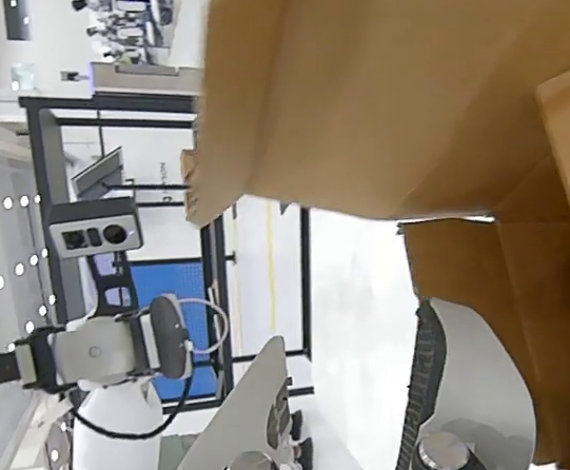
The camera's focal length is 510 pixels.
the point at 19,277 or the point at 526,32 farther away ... The point at 19,277
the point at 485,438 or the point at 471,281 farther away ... The point at 471,281
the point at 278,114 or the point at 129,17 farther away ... The point at 129,17
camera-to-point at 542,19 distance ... 96 mm
